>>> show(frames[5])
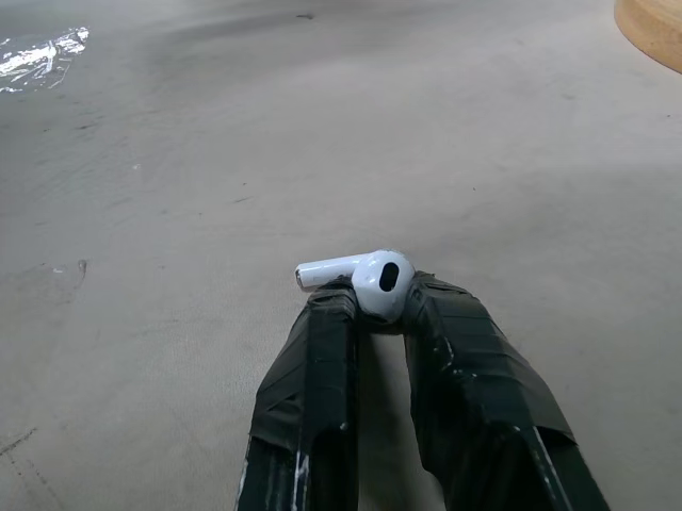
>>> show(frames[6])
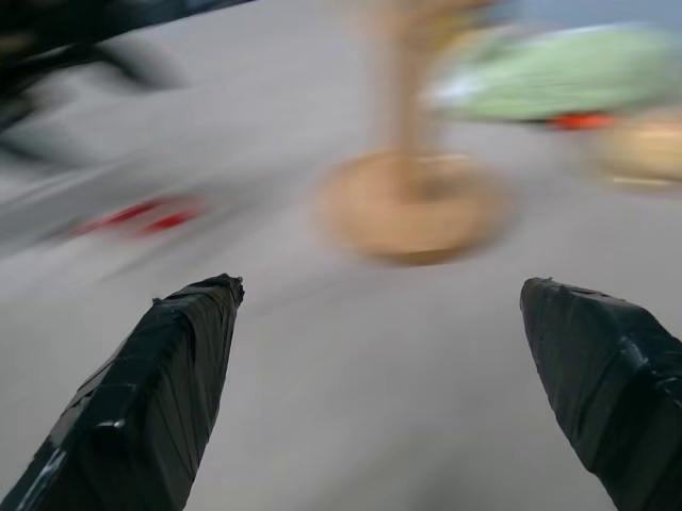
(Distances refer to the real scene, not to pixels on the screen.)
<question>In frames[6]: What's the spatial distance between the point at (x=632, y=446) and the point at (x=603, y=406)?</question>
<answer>around 0.7 centimeters</answer>
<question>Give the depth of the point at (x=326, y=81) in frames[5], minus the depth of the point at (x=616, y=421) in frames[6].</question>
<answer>10.9 centimeters</answer>
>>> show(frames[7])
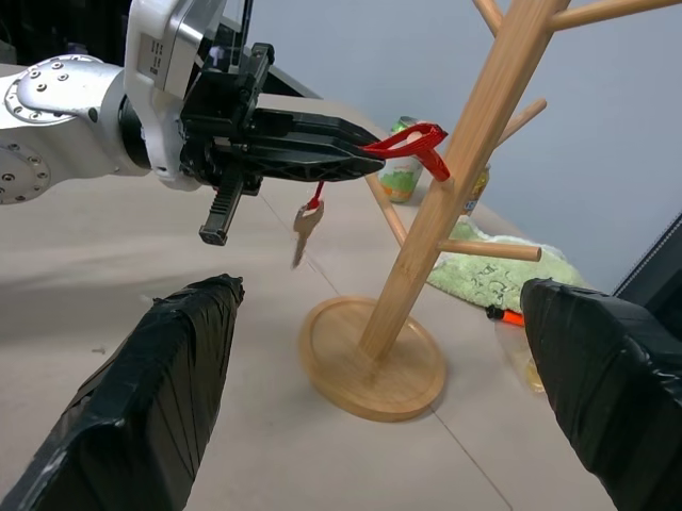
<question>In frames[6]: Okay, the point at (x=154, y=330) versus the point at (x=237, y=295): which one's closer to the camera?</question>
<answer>the point at (x=154, y=330)</answer>
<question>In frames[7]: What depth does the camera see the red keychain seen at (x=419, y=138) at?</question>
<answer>around 21.2 centimeters</answer>
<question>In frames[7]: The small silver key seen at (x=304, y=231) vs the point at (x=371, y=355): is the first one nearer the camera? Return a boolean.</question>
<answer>true</answer>
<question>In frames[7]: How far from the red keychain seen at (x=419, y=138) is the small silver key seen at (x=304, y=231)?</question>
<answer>around 10.8 centimeters</answer>
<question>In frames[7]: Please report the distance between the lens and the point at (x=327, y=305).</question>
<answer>around 38.6 centimeters</answer>
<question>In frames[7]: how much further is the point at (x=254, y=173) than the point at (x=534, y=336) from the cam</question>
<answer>around 13.7 centimeters</answer>
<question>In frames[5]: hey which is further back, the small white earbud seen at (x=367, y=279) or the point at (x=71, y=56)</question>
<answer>the point at (x=71, y=56)</answer>
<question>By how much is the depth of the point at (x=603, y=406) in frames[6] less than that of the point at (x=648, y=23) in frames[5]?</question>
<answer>10.2 centimeters</answer>
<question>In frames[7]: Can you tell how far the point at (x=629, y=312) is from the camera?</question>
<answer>around 7.2 centimeters</answer>
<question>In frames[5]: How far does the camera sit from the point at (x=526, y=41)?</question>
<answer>around 18.7 centimeters</answer>
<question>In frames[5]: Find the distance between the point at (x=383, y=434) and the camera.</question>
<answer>around 8.4 centimeters</answer>
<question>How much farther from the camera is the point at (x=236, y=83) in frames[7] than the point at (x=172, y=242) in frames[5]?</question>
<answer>7.9 centimeters</answer>
